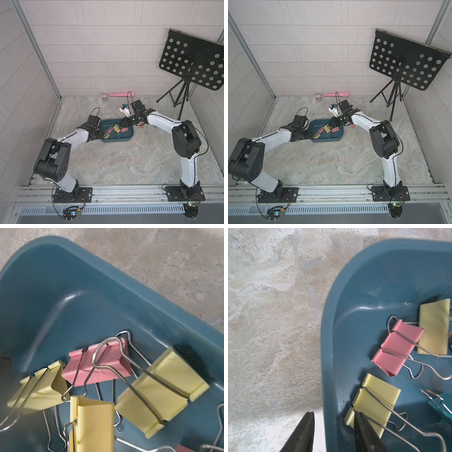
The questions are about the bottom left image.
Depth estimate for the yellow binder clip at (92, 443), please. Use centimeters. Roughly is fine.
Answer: That's 13 cm.
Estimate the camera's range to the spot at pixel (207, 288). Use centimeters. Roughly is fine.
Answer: It's roughly 18 cm from the lens.
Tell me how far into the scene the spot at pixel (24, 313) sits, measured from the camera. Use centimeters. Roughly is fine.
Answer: About 21 cm.
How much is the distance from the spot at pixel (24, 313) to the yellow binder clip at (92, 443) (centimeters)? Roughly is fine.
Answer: Approximately 12 cm.
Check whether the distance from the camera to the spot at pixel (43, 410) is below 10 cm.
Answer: Nope
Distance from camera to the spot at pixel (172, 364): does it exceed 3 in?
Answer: Yep
